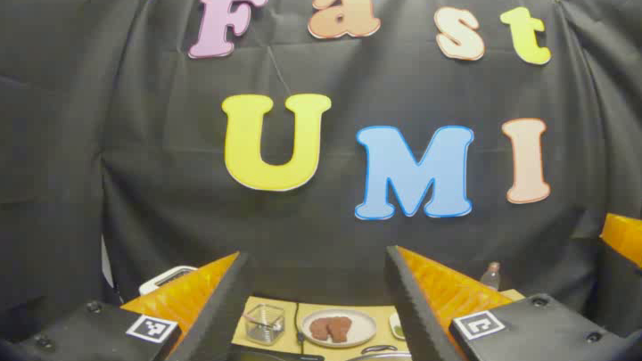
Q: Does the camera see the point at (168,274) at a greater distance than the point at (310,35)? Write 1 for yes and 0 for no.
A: 0
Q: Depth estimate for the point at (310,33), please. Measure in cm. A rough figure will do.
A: 98 centimeters
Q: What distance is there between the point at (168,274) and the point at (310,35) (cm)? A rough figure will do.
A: 107 centimeters
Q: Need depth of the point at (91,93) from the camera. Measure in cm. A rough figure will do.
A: 79 centimeters
